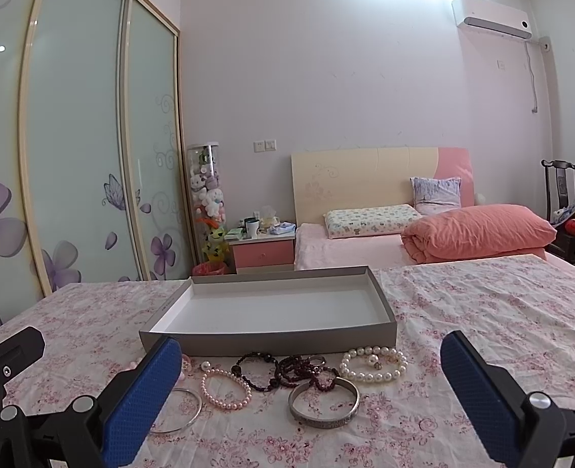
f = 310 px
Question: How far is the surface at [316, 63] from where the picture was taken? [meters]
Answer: approx. 2.23 m

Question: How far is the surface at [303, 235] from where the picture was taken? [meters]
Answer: approx. 2.16 m

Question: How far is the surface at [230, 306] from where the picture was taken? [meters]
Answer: approx. 0.50 m

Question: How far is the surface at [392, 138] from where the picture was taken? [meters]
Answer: approx. 2.32 m

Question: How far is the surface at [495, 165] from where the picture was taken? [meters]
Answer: approx. 2.29 m

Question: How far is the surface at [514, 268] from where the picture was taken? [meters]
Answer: approx. 0.50 m

